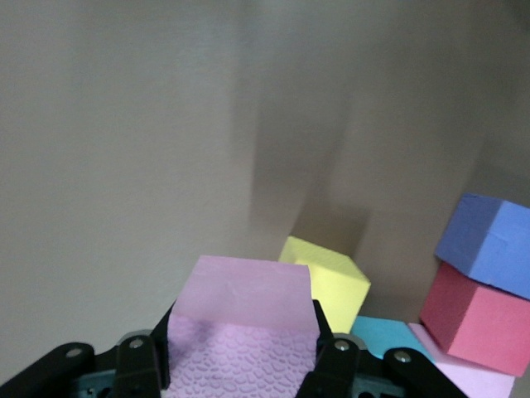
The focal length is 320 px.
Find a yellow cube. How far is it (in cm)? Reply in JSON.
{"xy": [327, 282], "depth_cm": 23.0}
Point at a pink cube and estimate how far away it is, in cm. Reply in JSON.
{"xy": [243, 318], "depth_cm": 12.3}
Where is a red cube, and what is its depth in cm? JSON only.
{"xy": [471, 318], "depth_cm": 24.8}
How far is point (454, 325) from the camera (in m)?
0.26
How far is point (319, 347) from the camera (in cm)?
11.9
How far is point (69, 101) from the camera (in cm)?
25.9
